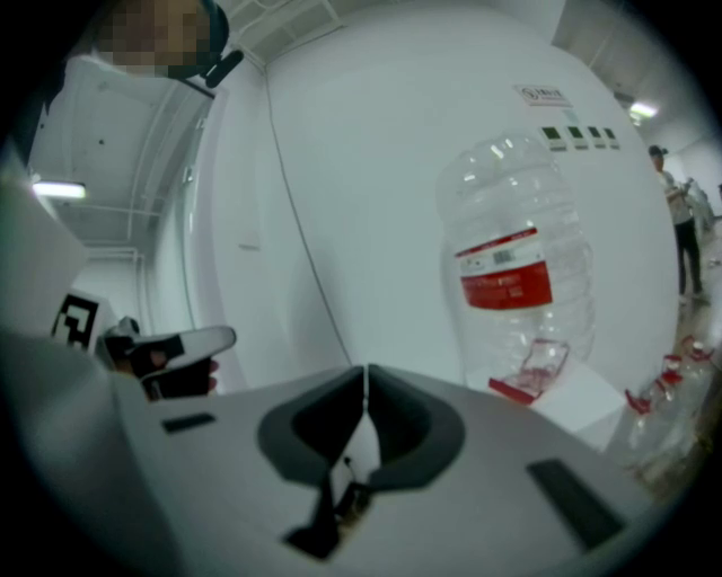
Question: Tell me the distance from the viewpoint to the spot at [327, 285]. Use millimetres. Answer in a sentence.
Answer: The depth of the spot at [327, 285] is 539 millimetres.

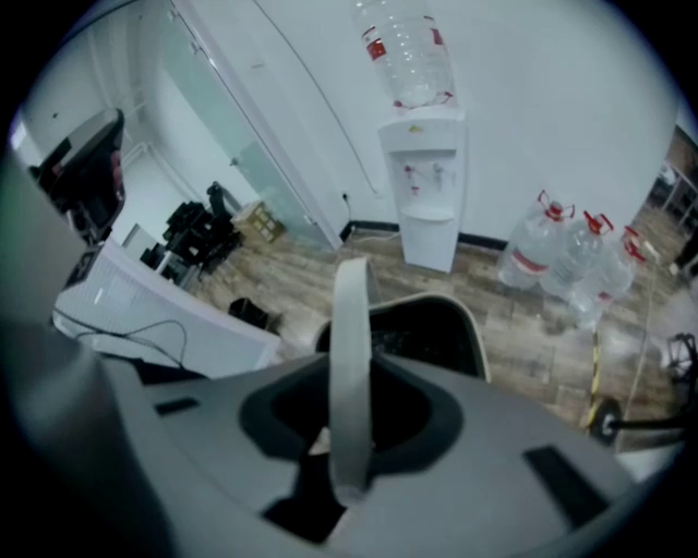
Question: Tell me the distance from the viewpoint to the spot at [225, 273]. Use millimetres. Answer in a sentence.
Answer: The depth of the spot at [225, 273] is 2120 millimetres.

